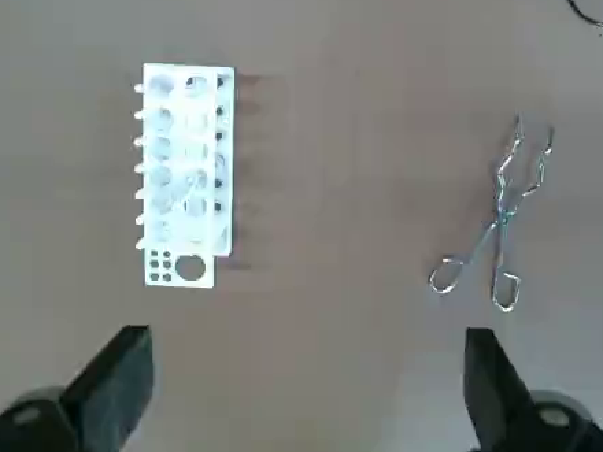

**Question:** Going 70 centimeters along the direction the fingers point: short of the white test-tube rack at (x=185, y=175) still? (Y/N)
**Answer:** N

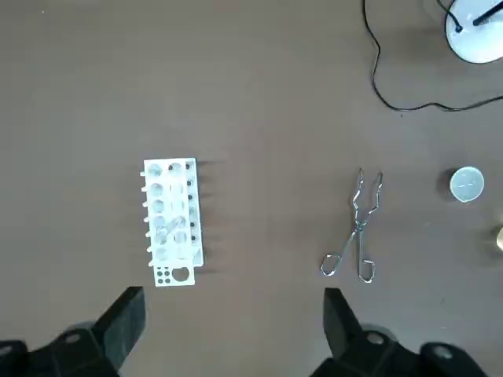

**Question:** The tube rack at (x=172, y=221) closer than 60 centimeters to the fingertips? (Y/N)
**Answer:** Y

